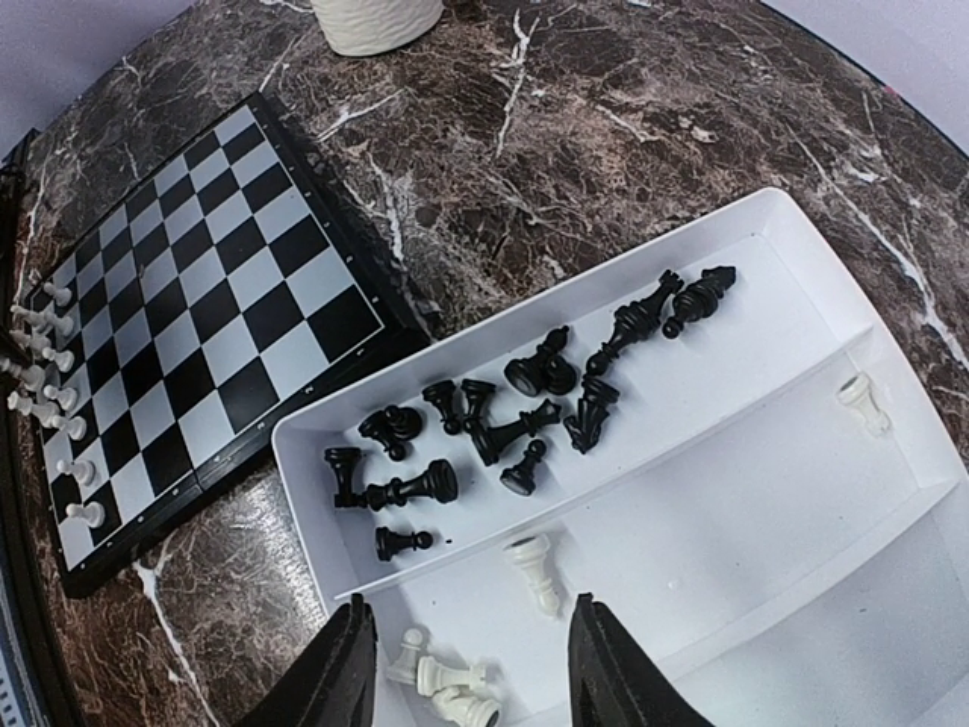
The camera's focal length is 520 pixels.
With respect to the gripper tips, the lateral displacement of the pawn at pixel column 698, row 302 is 103 mm right.
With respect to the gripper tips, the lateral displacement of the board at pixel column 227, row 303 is 141 mm left.
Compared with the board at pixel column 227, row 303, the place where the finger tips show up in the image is lower.
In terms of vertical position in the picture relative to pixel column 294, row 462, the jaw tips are further down.
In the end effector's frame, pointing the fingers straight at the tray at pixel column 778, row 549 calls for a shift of 132 mm right and 65 mm down.
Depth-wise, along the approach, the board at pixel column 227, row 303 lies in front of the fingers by 201 mm.
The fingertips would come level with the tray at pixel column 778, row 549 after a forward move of 73 mm.
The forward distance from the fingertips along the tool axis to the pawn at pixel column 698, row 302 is 149 mm.
